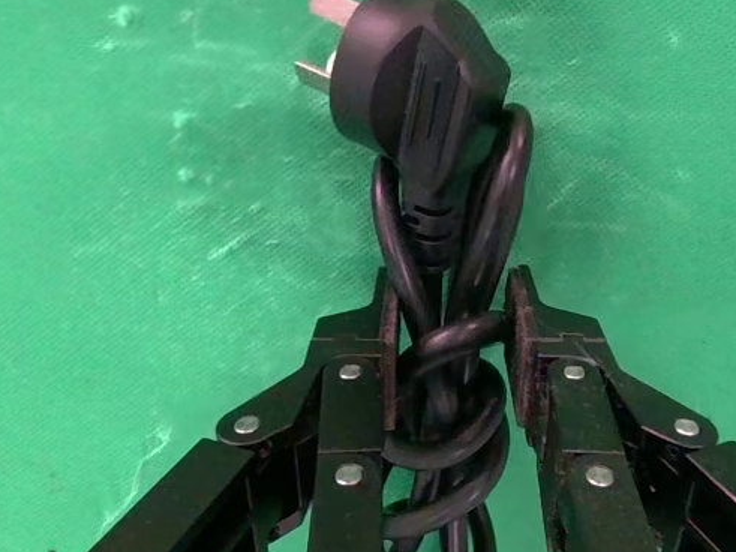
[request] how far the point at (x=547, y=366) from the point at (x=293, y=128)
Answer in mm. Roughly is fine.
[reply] About 86 millimetres.
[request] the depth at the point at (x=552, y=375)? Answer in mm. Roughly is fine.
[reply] About 119 millimetres.
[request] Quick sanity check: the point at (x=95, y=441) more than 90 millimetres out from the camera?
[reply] Yes.
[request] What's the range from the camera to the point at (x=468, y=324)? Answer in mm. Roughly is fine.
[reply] About 141 millimetres.
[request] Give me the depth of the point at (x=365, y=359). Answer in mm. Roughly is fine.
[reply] About 126 millimetres.
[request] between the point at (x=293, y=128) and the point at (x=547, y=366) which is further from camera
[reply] The point at (x=293, y=128).
